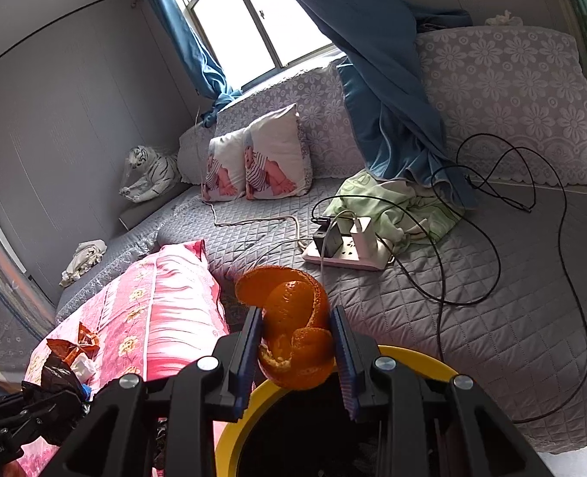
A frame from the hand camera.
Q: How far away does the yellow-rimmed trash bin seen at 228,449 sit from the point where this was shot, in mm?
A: It's 209 millimeters away.
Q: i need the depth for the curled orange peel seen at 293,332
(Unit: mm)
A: The camera is 110 millimeters from the curled orange peel seen at 293,332.
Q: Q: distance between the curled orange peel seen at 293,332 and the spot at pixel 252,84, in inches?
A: That's roughly 81 inches.
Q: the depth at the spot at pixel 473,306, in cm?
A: Looks like 33 centimeters.
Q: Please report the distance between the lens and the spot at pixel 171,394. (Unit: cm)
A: Somewhere near 6 centimeters.
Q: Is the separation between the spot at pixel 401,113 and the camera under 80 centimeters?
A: yes
